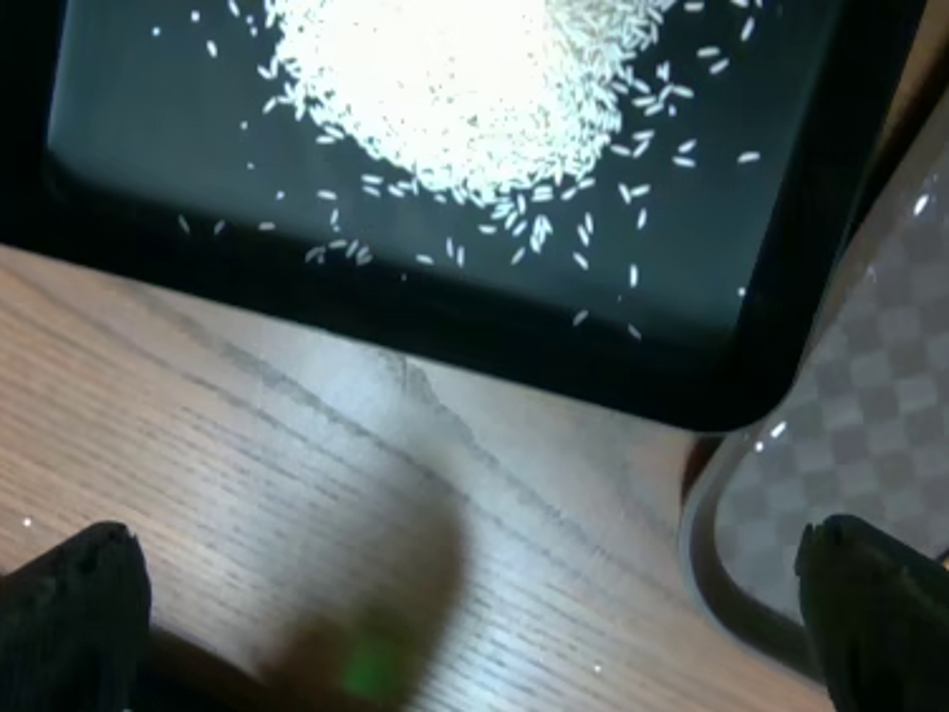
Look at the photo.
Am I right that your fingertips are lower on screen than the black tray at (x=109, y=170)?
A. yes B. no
A.
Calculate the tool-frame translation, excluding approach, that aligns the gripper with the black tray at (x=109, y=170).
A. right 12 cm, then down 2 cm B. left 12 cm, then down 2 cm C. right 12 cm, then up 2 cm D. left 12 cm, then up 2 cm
B.
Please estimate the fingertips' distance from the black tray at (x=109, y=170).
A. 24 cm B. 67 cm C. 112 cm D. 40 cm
A.
